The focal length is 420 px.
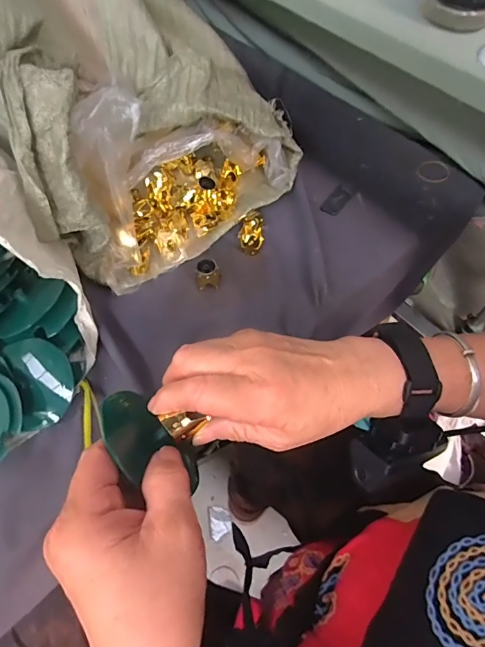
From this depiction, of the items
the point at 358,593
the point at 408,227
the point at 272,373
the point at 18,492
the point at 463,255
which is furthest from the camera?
the point at 463,255

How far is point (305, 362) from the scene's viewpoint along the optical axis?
24.8 cm

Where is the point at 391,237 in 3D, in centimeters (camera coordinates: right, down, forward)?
(18.2, -10.5, 49.4)

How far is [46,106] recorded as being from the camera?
0.342 metres

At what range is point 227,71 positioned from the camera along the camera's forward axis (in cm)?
56.5

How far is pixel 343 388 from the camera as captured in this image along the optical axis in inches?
9.93

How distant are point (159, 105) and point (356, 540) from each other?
1.520 feet

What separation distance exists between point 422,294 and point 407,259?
1.899ft

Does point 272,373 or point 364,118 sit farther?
point 364,118

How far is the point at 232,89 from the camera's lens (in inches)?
18.73

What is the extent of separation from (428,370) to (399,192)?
1.127ft

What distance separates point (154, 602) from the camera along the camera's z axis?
0.187m

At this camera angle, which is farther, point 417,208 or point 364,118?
point 364,118

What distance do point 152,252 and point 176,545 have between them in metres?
0.327

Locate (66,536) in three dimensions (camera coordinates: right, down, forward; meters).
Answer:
(-0.077, 0.094, 0.195)

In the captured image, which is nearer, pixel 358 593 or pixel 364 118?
pixel 358 593

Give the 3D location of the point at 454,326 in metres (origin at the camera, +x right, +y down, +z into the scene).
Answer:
(0.514, 0.007, 0.989)

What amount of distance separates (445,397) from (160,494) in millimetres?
192

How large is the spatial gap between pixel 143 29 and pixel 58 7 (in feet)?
0.298

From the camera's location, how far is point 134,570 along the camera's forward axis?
190 mm

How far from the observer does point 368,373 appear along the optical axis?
0.865 ft

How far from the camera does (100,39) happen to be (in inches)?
19.43

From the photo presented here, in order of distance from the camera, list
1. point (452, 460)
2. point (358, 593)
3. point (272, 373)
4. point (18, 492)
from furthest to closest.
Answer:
point (452, 460) > point (18, 492) > point (358, 593) > point (272, 373)
